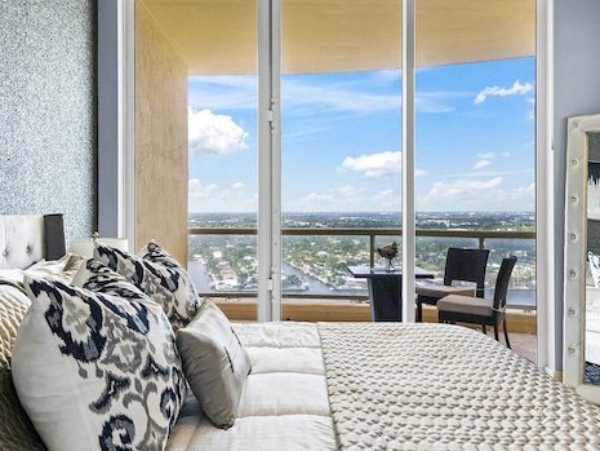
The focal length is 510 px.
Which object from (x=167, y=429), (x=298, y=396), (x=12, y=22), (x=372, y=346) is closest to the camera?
(x=167, y=429)

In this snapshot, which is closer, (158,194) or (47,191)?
(47,191)

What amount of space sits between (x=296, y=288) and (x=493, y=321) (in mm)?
1350

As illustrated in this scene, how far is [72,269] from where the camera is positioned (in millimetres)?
1913

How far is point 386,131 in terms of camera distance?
3539mm

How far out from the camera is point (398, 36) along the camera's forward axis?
3529 mm

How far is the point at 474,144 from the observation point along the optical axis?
11.6ft

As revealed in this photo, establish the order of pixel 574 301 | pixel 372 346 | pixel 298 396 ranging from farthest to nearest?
1. pixel 574 301
2. pixel 372 346
3. pixel 298 396

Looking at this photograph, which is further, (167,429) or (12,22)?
(12,22)

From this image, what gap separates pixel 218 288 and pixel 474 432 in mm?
2609

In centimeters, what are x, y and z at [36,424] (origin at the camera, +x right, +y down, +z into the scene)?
(-50, 38, 97)

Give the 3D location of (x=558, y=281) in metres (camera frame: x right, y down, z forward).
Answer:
(1.77, 0.38, 3.49)

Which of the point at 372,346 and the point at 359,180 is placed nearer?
the point at 372,346

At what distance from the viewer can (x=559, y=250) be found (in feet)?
11.4

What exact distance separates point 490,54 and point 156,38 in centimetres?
233

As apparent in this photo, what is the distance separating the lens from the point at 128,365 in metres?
1.03

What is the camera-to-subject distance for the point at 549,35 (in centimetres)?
351

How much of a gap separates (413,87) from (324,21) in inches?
30.3

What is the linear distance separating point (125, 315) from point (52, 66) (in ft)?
6.93

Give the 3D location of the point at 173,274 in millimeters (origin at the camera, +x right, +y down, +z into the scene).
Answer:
(-401, 155, 1611)

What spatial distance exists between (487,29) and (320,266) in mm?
2022

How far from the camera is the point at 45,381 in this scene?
0.95m

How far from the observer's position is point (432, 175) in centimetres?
355
